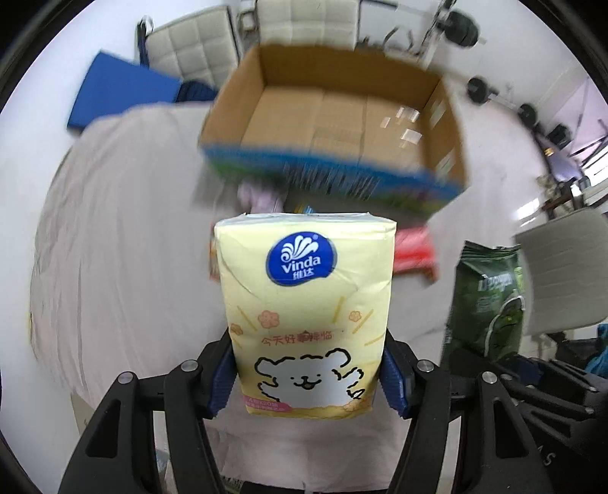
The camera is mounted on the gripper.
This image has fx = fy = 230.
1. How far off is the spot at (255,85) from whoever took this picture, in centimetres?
30.6
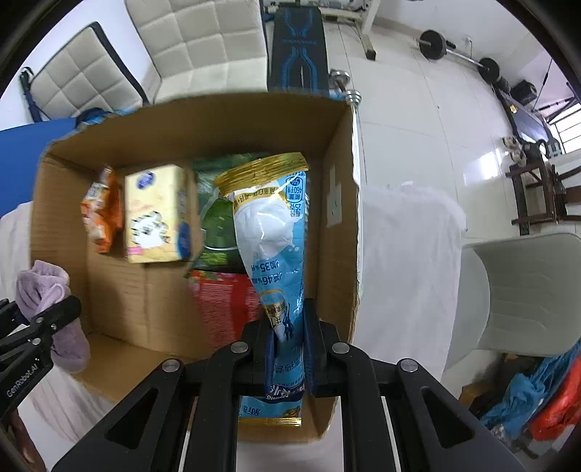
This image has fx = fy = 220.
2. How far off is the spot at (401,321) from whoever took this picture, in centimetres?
23.0
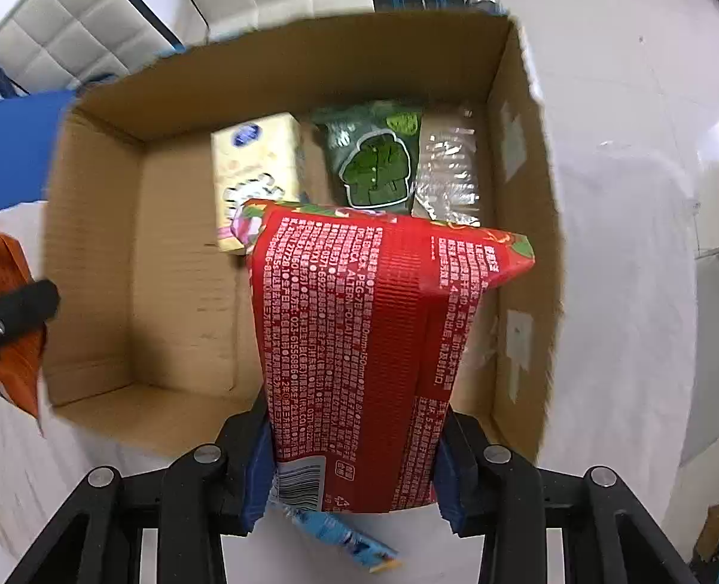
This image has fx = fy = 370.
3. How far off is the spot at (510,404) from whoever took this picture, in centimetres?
19.7
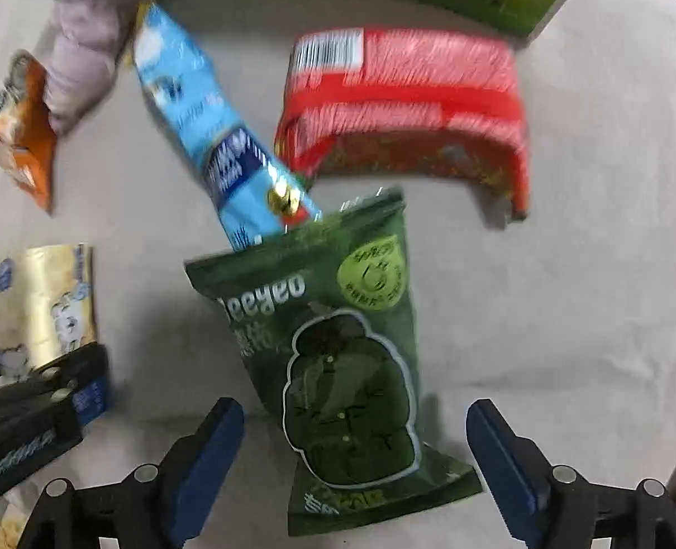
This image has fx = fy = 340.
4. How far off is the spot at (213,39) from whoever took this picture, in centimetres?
15.7
